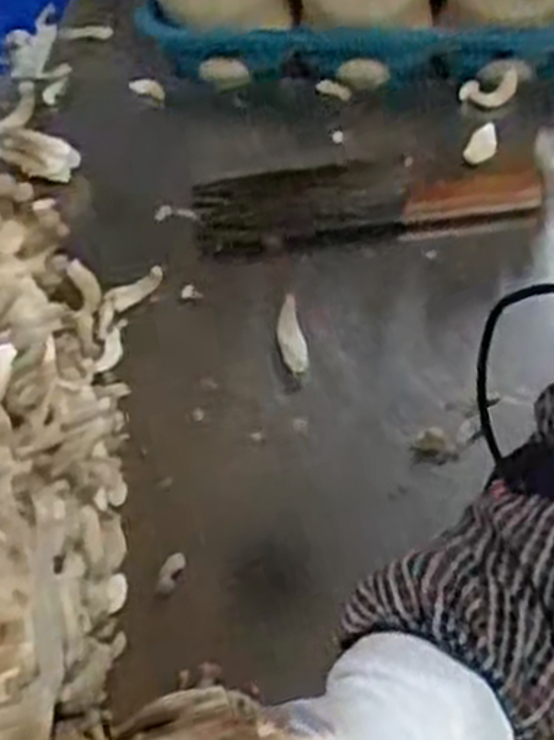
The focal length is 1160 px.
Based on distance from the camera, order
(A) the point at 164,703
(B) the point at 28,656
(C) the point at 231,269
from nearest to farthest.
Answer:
(B) the point at 28,656 → (A) the point at 164,703 → (C) the point at 231,269

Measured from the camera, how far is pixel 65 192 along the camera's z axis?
1.018 metres

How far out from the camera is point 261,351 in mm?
908

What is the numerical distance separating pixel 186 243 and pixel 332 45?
0.254 m

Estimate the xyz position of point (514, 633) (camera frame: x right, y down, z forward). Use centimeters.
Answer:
(8.6, 9.5, 42.1)

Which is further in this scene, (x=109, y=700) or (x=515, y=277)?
(x=515, y=277)

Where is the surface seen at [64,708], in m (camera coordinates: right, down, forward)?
(-0.131, 0.209, 0.729)

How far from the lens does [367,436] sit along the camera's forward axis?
0.843 meters

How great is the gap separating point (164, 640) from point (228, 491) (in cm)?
11.7

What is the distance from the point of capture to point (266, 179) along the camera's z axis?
1.002 m

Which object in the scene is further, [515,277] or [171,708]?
[515,277]

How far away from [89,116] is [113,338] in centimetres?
27.7

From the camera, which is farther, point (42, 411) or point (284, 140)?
point (284, 140)

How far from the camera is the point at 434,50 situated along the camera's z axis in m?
1.078

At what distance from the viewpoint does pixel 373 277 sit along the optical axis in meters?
0.934

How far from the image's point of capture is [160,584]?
78.4 centimetres

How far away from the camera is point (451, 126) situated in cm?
103.3

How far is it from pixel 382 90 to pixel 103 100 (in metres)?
0.266

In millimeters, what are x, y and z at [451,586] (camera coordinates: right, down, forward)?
(64, 79, 425)

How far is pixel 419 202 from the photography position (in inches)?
38.53

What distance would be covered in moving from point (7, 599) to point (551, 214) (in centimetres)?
56.5

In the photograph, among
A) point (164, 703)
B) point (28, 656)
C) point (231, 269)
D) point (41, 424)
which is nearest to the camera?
point (28, 656)

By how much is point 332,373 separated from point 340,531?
13.2 cm
